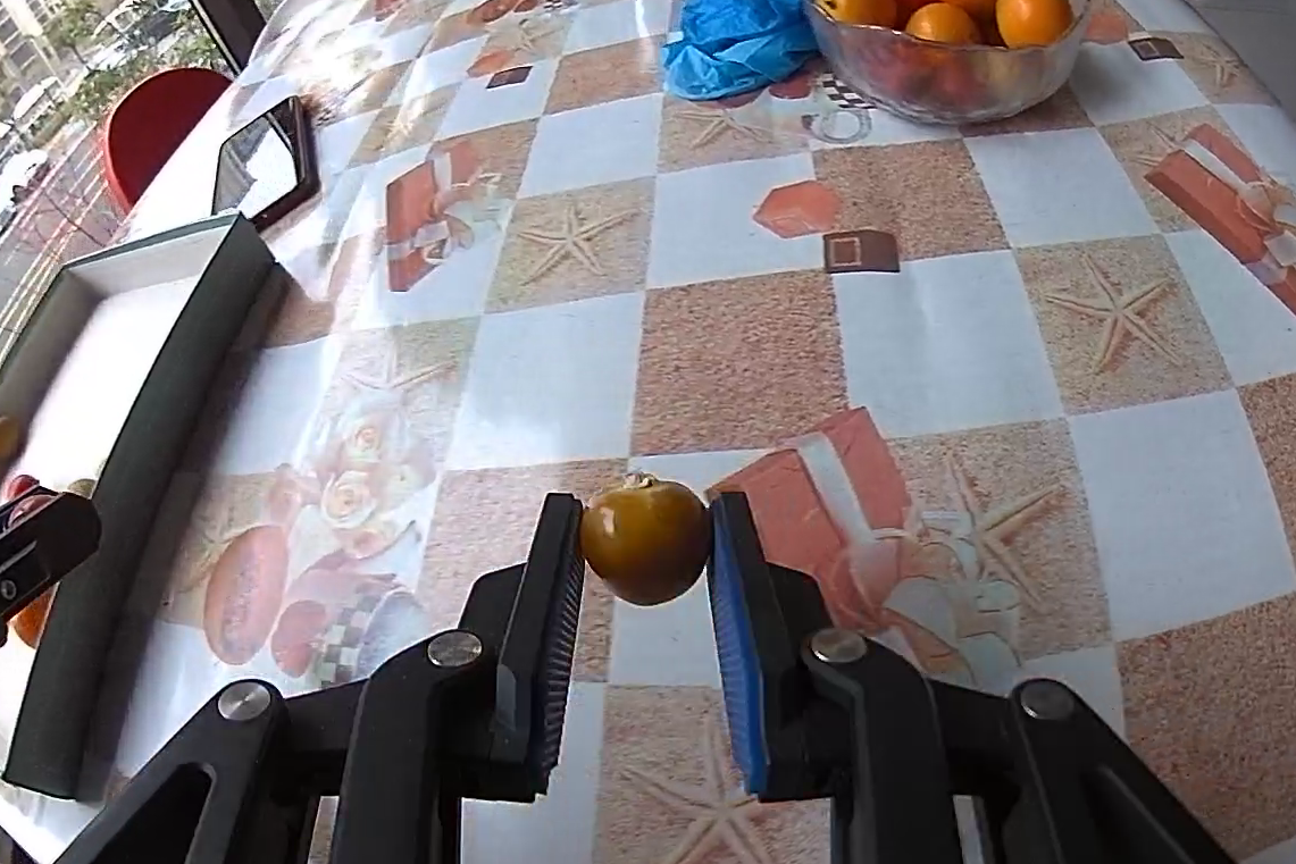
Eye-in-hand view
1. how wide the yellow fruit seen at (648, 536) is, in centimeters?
Roughly 2.0 centimeters.
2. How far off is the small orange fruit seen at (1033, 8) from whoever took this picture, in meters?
Roughly 0.217 meters.
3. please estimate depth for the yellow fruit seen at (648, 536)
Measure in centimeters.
Roughly 10.6 centimeters.
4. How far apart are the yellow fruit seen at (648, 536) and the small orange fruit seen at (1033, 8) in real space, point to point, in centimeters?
Roughly 24.5 centimeters.
